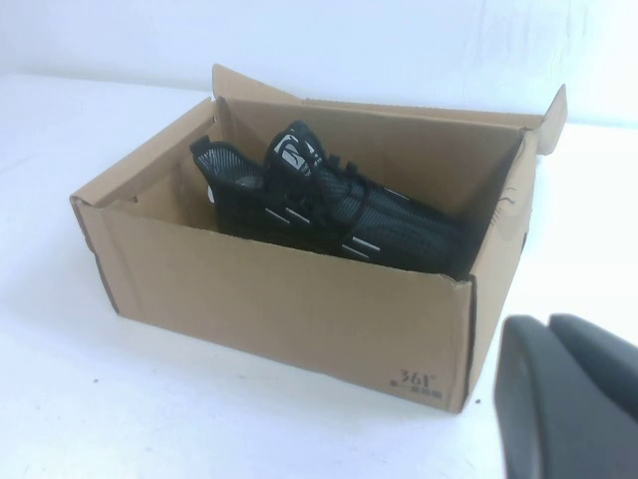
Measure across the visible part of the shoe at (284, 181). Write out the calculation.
True size ≈ 22.9 cm
Edges: (196, 164), (441, 213)
Size in pixels = √((441 - 196)² + (213 - 164)²) = 250 px
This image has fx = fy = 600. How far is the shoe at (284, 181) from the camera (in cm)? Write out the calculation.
Distance from the camera = focal length · true size / size in pixels = 600 · 22.9 / 250 = 55.0 cm
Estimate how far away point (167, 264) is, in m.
0.462
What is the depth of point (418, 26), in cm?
80.8
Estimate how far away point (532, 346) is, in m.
0.099
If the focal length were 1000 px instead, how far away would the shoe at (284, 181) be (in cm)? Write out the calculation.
Distance from the camera = focal length · true size / size in pixels = 1000 · 22.9 / 250 = 91.6 cm
